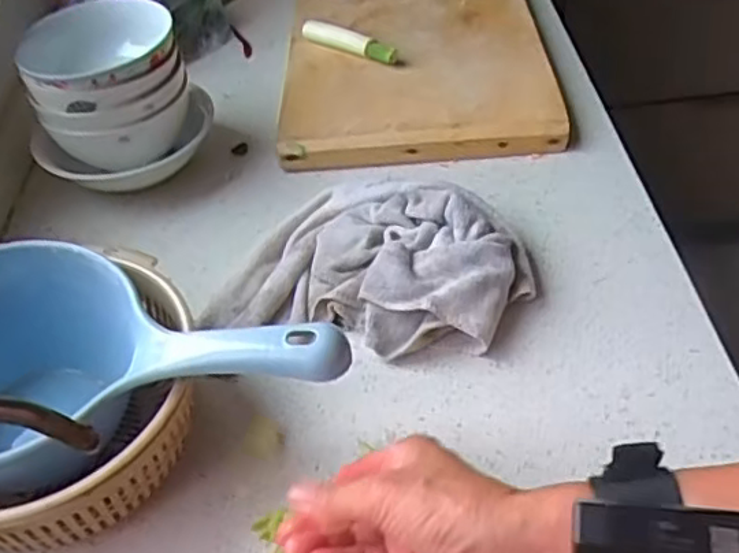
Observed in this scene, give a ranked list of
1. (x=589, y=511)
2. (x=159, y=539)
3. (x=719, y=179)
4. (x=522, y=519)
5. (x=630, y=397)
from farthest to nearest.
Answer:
(x=719, y=179), (x=630, y=397), (x=159, y=539), (x=522, y=519), (x=589, y=511)

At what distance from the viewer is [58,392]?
55.2cm

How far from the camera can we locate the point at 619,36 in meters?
1.31

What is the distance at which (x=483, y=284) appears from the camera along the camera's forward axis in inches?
22.00

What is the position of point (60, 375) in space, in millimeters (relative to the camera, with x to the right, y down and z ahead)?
(-222, 71, 550)

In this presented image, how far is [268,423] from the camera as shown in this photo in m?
0.52

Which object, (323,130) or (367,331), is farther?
(323,130)

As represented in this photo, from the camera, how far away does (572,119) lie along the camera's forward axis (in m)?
0.75

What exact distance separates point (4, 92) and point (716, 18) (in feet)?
3.63

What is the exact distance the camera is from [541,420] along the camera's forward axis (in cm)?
51.5

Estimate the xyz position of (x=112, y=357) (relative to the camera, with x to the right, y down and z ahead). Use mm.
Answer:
(-188, 60, 558)

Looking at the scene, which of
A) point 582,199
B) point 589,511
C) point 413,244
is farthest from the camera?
point 582,199

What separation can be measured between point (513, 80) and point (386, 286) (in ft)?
1.03

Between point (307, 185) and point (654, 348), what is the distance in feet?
1.10

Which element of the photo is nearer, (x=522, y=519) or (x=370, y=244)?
(x=522, y=519)

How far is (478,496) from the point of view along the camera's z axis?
1.138 ft

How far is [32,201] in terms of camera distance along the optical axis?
704 millimetres

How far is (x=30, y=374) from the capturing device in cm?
54.1

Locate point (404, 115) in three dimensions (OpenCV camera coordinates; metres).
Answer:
(0.033, -0.154, 0.730)

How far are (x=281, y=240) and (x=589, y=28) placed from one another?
889mm

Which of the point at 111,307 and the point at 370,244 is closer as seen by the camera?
the point at 111,307

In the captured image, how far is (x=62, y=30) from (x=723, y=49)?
1117 mm

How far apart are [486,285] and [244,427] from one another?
20.0 centimetres
